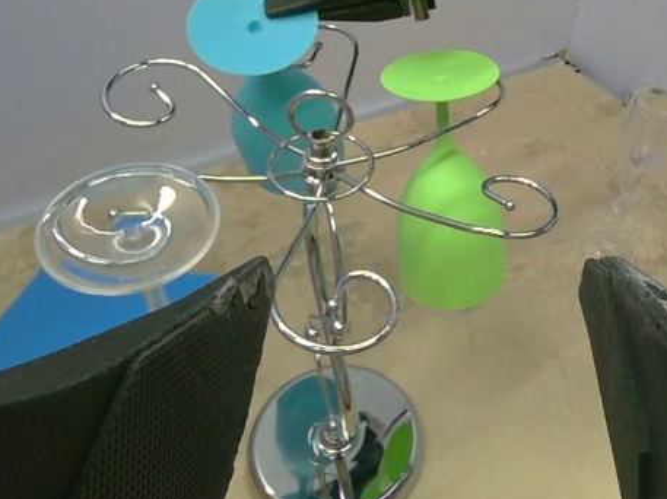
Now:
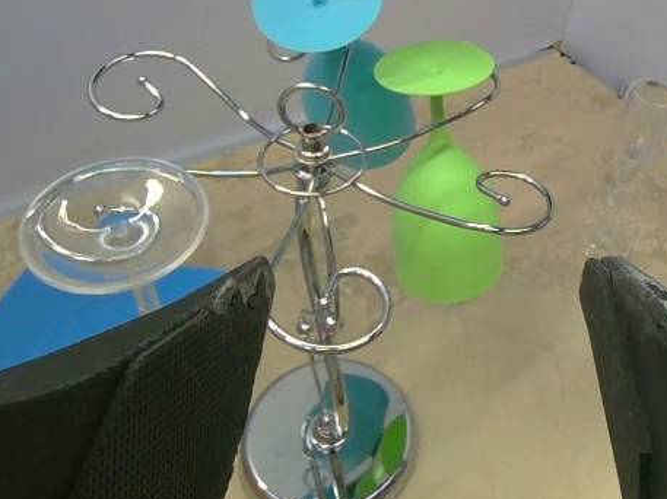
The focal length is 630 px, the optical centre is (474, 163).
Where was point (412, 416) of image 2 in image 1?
[418, 422]
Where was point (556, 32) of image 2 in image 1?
[561, 41]
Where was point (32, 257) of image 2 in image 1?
[48, 259]
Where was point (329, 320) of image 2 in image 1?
[336, 324]
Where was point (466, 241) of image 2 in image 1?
[470, 247]
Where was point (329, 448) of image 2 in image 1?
[335, 454]
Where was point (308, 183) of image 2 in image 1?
[316, 188]
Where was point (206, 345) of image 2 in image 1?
on the gripper
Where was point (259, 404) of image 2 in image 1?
[265, 410]
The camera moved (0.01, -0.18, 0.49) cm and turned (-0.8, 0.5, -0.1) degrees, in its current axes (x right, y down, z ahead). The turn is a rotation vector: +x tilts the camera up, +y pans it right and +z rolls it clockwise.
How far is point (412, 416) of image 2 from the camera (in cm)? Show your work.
In image 1: (418, 422)
Lens distortion: small
With the camera's turn undone = (418, 422) rotated by (0.8, -0.5, 0.1) degrees = (412, 412)
Disparity in y = 412 - 416 = -4 px, too small to triangulate
Depth by eye ≈ 56.5 cm
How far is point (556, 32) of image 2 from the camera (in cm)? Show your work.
In image 1: (561, 41)
Lens distortion: small
With the camera's turn undone = (561, 41) rotated by (0.8, -0.5, 0.1) degrees = (556, 32)
Disparity in x = 556 - 556 = 0 px, too small to triangulate
Depth by eye ≈ 115.9 cm
